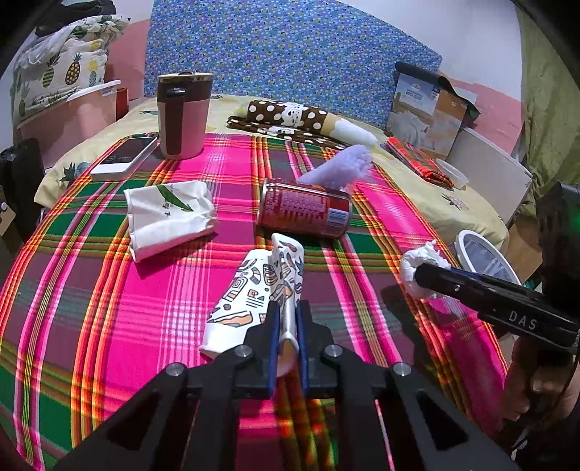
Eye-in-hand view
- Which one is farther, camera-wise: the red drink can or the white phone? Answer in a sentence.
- Seen from the camera, of the red drink can and the white phone the further one is the white phone.
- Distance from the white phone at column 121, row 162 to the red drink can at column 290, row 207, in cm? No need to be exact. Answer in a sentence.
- Between the red drink can at column 290, row 207 and the white phone at column 121, row 162, the distance is 26 centimeters.
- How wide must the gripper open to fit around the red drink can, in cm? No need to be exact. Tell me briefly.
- In reality, the red drink can is 5 centimeters wide.
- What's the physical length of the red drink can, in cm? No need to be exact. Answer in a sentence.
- The length of the red drink can is about 9 centimeters.
